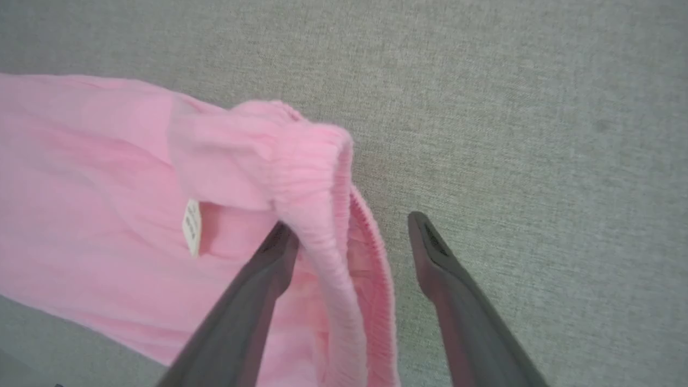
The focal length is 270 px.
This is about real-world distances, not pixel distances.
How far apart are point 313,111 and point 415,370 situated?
0.13 m

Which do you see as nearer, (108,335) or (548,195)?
(548,195)

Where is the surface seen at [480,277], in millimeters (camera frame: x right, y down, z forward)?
(60, 37, 117)

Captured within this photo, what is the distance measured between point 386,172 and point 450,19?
0.08 m

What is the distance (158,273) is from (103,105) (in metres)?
0.10

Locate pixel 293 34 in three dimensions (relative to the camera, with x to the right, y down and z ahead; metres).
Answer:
(-0.027, -0.084, 0.139)

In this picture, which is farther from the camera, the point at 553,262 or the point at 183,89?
the point at 183,89

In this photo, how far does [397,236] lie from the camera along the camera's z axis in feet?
0.41

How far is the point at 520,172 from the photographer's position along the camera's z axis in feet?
0.38

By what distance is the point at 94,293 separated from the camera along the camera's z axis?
0.490 ft

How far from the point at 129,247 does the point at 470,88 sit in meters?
0.20

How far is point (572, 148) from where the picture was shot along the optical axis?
115mm

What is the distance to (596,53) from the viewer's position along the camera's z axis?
117 millimetres

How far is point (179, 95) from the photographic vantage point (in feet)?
0.48

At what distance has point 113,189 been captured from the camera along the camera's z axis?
14.8 centimetres

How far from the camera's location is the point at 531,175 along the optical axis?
0.12 metres

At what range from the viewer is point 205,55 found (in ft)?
0.48

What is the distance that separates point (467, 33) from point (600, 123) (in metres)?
0.07

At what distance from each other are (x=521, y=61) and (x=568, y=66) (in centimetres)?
2.1

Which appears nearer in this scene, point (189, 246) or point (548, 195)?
point (548, 195)

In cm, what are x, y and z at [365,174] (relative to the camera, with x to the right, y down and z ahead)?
(1.0, -0.9, 12.8)
